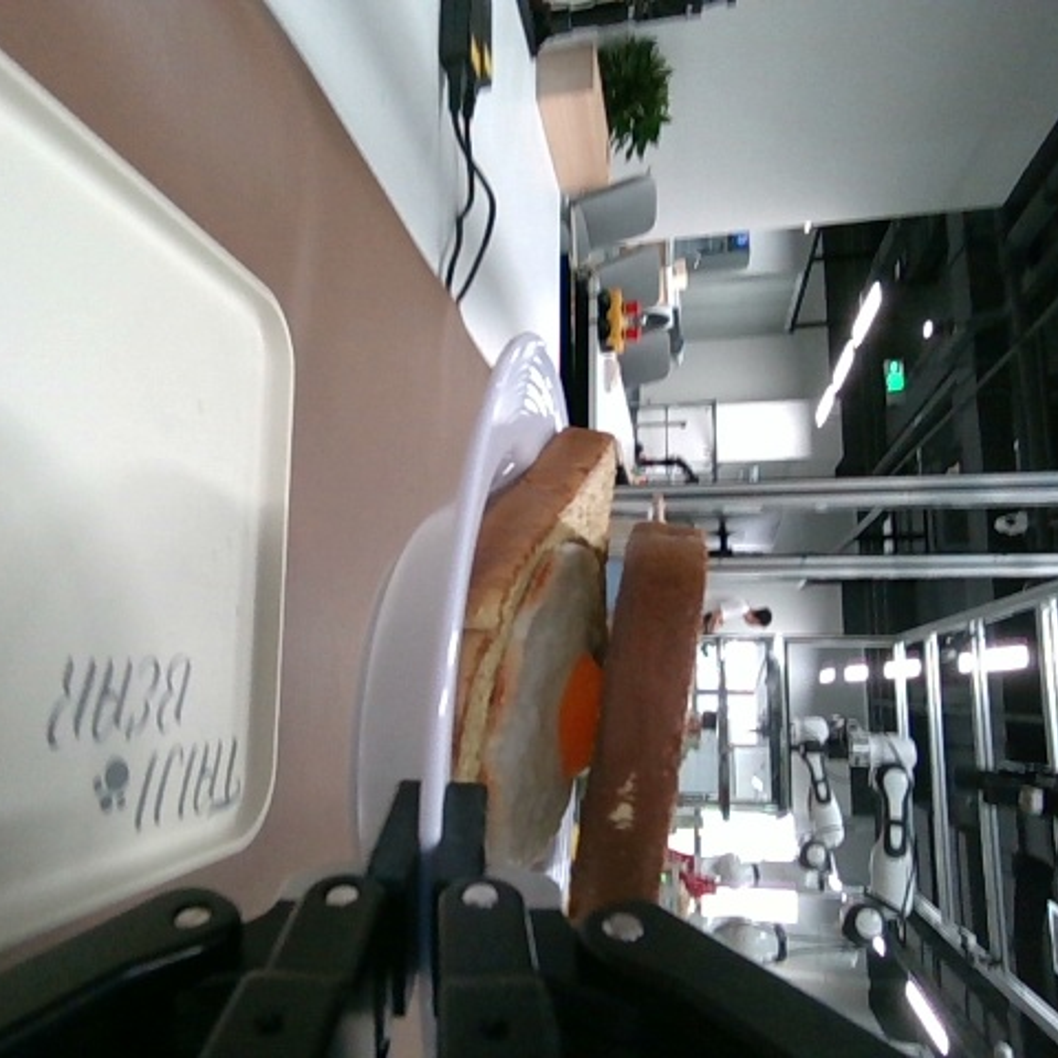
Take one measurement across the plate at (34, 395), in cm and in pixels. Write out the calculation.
Actual size ≈ 27.4 cm
Opposite edges: (35, 82), (35, 933)
Size in the image = 933 - 82 = 851 px
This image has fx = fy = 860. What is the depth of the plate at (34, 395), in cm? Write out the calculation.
Distance = focal length · actual size / size in the image = 860 · 27.4 / 851 = 27.7 cm
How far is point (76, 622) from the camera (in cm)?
30.0
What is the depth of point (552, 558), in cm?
21.1
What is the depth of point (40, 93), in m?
0.271
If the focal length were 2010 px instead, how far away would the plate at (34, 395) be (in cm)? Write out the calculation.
Distance = focal length · actual size / size in the image = 2010 · 27.4 / 851 = 64.7 cm
